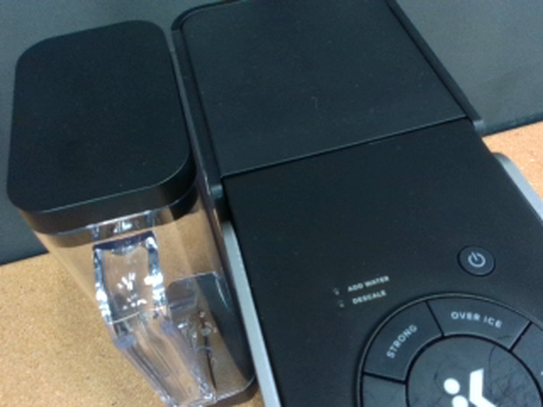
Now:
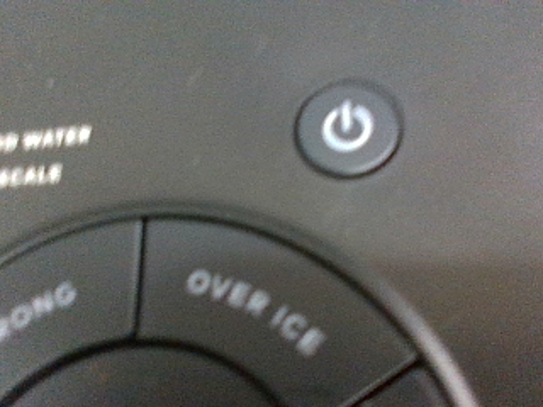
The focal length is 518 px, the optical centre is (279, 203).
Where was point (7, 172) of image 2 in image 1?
[365, 296]
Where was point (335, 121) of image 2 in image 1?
[471, 258]
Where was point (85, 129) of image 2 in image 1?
[386, 276]
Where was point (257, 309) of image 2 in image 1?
[477, 318]
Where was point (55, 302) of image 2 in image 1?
[410, 331]
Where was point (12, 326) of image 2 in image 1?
[400, 341]
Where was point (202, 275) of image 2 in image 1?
[455, 313]
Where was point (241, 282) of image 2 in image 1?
[468, 312]
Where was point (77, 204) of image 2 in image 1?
[397, 301]
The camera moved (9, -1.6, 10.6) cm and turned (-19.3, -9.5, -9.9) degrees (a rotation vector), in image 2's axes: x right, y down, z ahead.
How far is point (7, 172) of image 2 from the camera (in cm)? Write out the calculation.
Match in image 1: (365, 296)
Lens distortion: small
Without the rotation = (365, 296) rotated by (19.3, 9.5, 9.9) degrees = (453, 142)
Shift in x = 453 − 7 = 446 px
Pixels from centre = 453 − 279 = 174 px
Depth = (focal length × move right − pixels from centre × move ahead) ÷ shift = (518 × 9 − 174 × 10.6) ÷ 446 = (4662 − 1844.4) ÷ 446 = 2817.6 ÷ 446 = 6.3 cm
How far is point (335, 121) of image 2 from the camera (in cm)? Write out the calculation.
Match in image 1: (471, 258)
Lens distortion: small
Without the rotation = (471, 258) rotated by (19.3, 9.5, 9.9) degrees = (581, 123)
Shift in x = 581 − 335 = 246 px
Pixels from centre = 581 − 279 = 302 px
Depth = (focal length × move right − pixels from centre × move ahead) ÷ shift = (518 × 9 − 302 × 10.6) ÷ 246 = (4662 − 3201.2) ÷ 246 = 1460.8 ÷ 246 = 5.9 cm
